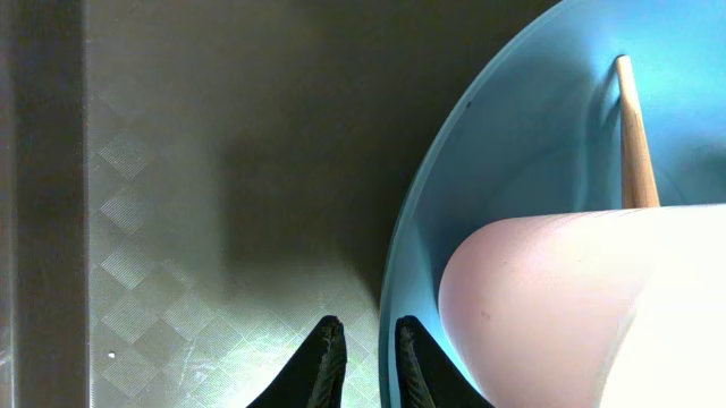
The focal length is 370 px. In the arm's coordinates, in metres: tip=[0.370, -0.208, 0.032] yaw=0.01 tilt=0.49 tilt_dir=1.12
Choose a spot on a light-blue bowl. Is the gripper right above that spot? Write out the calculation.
Light-blue bowl: pixel (523, 159)
Where the gripper would land: (339, 297)
Offset right in the picture: about 0.062 m
Offset up in the picture: about 0.049 m
Picture right, in the arm's axes = (cos(yaw), sin(yaw)) = (cos(0.01), sin(0.01)) = (1.000, 0.010)
Picture up, in the arm's axes = (-sin(yaw), cos(yaw)) = (-0.010, 1.000)
Move = offset right * picture right + offset up * picture up = 0.062 * (1.000, 0.010) + 0.049 * (-0.010, 1.000) = (0.062, 0.050) m
Target = tip + move = (0.370, -0.208) + (0.062, 0.050) = (0.432, -0.158) m
Distance to move = sqrt(0.062^2 + 0.050^2) = 0.080 m
Lined up (within 0.02 m)? 0.080 >= 0.02, so no
